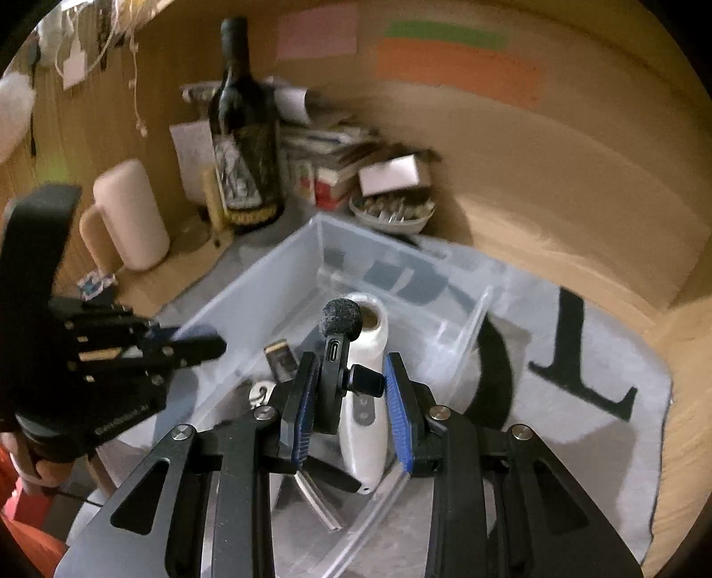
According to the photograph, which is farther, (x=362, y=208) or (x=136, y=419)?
(x=362, y=208)

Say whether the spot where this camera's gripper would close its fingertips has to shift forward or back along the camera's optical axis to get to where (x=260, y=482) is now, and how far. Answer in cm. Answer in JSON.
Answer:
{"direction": "back", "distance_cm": 7.6}

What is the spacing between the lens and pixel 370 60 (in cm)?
26.5

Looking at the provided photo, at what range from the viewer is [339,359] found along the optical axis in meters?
0.112

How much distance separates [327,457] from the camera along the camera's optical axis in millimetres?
169

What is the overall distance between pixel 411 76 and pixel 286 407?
1.215ft

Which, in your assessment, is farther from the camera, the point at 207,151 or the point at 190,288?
the point at 207,151

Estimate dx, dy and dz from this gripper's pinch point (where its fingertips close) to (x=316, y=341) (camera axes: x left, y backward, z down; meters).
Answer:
(0.029, -0.108, 0.005)

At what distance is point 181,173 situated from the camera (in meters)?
0.352

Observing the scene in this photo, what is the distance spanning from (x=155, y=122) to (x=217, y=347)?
36.0cm

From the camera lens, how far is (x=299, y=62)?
0.309 m

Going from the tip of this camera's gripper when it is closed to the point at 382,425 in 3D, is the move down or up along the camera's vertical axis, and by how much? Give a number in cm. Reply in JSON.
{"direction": "down", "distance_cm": 5.3}

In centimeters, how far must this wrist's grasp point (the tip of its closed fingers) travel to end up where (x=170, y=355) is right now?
10.3

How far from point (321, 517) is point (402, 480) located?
8.3cm

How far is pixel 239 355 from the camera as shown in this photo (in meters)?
0.218

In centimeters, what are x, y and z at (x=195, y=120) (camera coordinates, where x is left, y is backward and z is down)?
(24.7, -32.4, -28.1)

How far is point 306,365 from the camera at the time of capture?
0.105 m

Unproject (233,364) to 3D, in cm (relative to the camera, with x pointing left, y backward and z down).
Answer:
(9.8, -21.6, 6.0)

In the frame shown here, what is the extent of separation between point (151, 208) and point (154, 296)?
0.120m

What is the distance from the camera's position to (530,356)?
0.222 metres

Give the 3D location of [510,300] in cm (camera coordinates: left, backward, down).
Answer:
(-18.2, -27.0, 0.7)

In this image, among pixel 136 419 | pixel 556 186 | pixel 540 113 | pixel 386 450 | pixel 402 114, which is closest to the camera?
pixel 136 419

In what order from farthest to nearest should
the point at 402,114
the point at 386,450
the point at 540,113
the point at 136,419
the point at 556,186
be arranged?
the point at 402,114 > the point at 556,186 > the point at 540,113 > the point at 386,450 > the point at 136,419

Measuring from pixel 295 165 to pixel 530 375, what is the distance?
34.9 centimetres

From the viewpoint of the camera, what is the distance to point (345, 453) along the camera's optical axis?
0.157 meters
